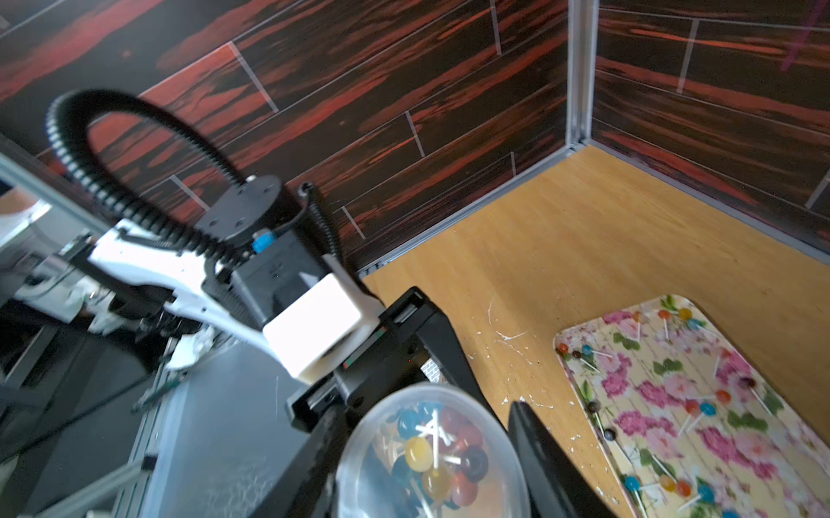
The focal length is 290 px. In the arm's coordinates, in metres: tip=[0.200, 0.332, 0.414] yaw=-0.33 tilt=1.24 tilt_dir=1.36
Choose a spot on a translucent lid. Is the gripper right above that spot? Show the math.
Translucent lid: at (390, 479)
Where the gripper would land: (422, 421)
Error right in the picture ≈ -0.003 m
Error up in the picture ≈ -0.016 m
Picture right, in the arm's axes = (cos(yaw), sin(yaw)) = (cos(-0.33), sin(-0.33)) = (0.946, -0.324)
Picture up, in the arm's axes = (-sin(yaw), cos(yaw)) = (0.324, 0.946)
Move = error right × picture right + error up × picture up = -0.003 × (0.946, -0.324) + (-0.016) × (0.324, 0.946) = (-0.008, -0.014) m
Goal = tip + move = (0.200, 0.332) + (-0.008, -0.014) = (0.192, 0.318) m
Length of the move = √((-0.008)² + (-0.014)²) = 0.016 m
Lined up (within 0.02 m)? 0.016 < 0.02, so yes
